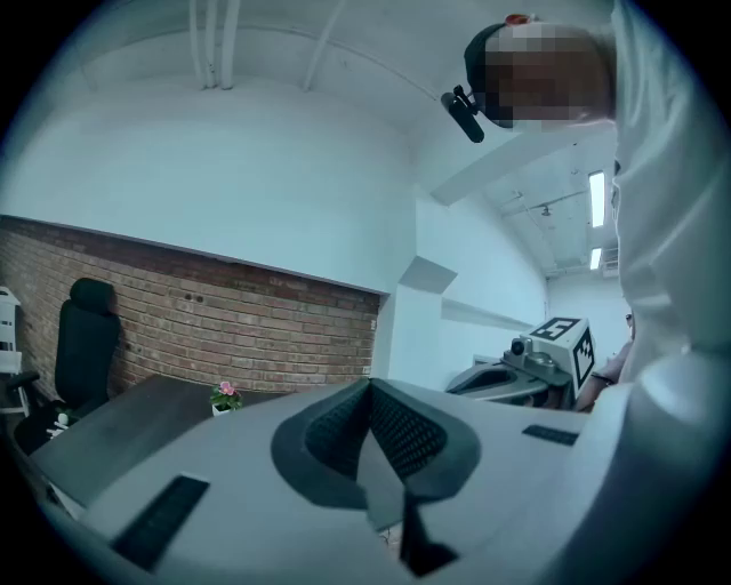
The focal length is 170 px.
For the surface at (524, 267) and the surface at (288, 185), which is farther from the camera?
the surface at (524, 267)
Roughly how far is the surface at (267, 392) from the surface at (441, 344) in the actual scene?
1.337 m
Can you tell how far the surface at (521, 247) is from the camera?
2.559 m
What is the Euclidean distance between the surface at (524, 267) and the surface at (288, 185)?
3.782 m
